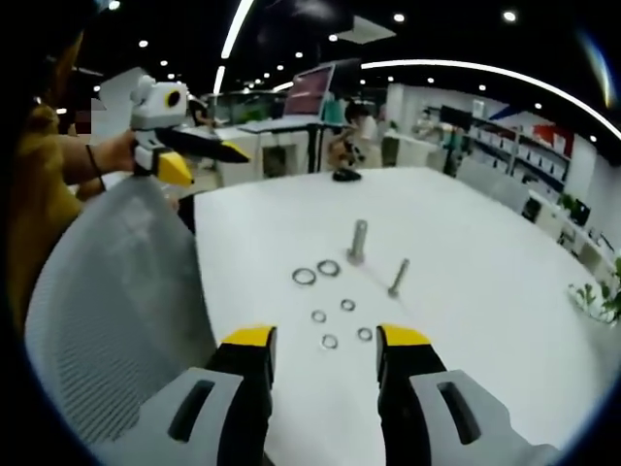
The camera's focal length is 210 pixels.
Q: Which is further off, the spot at pixel 216,77 or the spot at pixel 304,251? Format: JSON
A: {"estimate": "spot at pixel 216,77"}
Q: Guess how far the spot at pixel 291,393 is from the lens. Use mm. Format: JSON
A: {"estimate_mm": 149}
Q: How far apart, point to point, are the spot at pixel 245,272 and the spot at pixel 447,363, in mm? Format: JSON
A: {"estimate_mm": 291}
Q: Find the distance between the spot at pixel 304,251 and the spot at pixel 291,393. Use mm. Format: JSON
A: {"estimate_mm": 216}
